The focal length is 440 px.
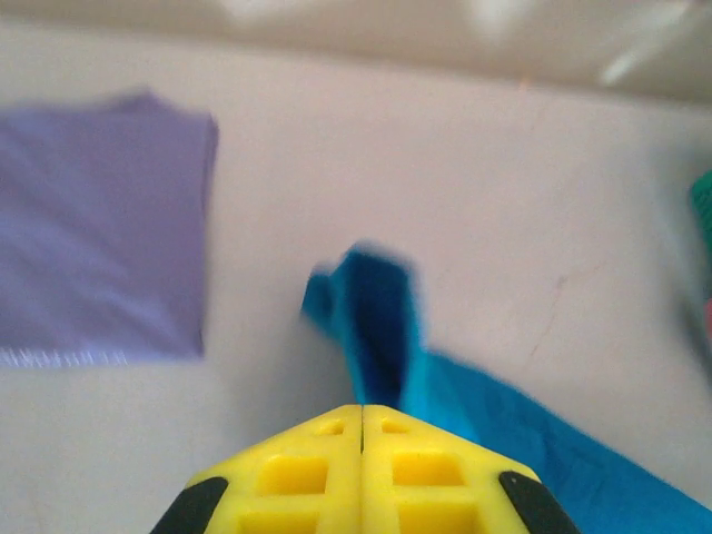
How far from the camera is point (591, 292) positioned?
0.46 m

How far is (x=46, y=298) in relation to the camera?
0.32 m

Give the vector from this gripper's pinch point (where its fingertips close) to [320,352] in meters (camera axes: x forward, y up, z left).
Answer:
(0.285, -0.039, 0.032)

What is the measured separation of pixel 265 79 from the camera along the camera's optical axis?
43.2cm

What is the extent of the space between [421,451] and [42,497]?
0.36 m

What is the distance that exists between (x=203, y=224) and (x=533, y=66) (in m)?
0.41

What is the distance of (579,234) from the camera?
473 mm

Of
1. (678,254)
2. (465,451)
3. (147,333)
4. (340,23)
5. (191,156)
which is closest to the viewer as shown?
(465,451)

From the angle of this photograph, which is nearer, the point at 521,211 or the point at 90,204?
the point at 90,204

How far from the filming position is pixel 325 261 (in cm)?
39.9

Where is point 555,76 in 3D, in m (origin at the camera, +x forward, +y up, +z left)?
(0.522, 0.229, -0.240)

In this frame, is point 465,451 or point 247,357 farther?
point 247,357

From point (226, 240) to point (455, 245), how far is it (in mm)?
218

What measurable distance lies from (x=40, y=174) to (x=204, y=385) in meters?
0.21

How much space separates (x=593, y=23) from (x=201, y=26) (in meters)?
0.40

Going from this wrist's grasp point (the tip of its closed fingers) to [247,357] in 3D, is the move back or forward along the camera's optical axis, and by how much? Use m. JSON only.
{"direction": "forward", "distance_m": 0.269}

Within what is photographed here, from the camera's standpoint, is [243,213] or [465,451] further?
[243,213]

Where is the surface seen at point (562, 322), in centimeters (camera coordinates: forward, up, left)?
(44.0, -5.6, -20.8)

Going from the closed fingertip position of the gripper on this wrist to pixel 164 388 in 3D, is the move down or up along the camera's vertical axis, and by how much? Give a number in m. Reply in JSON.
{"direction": "down", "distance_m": 0.062}

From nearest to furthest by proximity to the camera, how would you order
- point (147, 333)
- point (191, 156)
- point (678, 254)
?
1. point (147, 333)
2. point (191, 156)
3. point (678, 254)

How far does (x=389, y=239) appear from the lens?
419 mm

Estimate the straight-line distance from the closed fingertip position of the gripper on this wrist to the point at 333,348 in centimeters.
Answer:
29.1

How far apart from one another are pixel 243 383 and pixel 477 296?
23.1cm

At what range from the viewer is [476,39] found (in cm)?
46.2

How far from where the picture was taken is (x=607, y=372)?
43.9 centimetres

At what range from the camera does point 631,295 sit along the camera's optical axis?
0.47 meters

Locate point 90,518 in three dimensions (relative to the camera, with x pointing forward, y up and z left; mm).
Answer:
(311, -181, 191)
